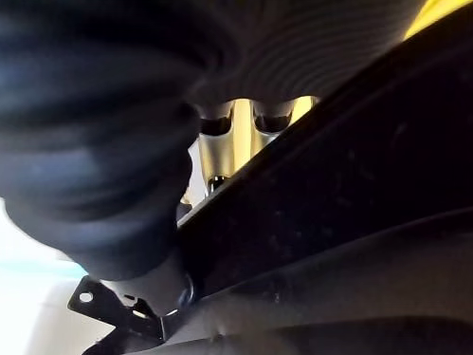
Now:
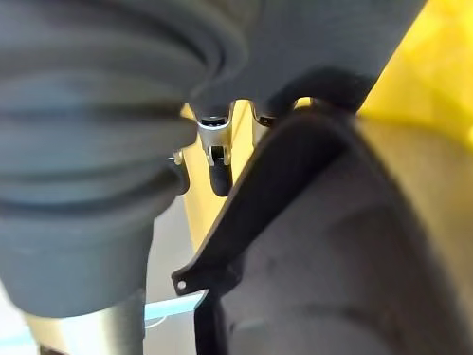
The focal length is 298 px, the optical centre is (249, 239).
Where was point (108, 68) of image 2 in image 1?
on the gripper
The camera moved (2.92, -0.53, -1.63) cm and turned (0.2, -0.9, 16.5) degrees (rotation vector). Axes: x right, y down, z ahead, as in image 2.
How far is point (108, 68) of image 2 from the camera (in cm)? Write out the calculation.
In image 1: it moves with the camera, so can't triangulate
Estimated depth ≈ 3.9 cm
